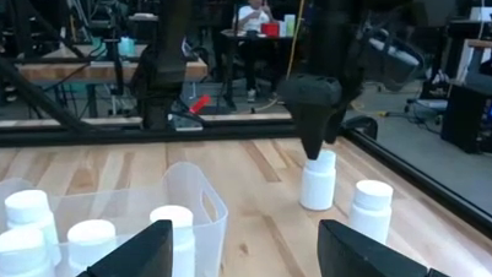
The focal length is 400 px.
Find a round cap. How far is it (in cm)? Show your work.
Location: (372, 191)
Edge pixels: (355, 192), (391, 198)
Size in the image = sqrt((391 - 355)**2 + (198 - 192)**2) = 36 px
Actual size ~ 3.5 cm
Depth = focal length * actual size / size in the image = 400 * 3.5 / 36 = 38.9 cm
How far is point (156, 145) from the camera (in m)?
0.743
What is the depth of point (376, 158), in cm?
68.9
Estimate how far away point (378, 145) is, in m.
0.711
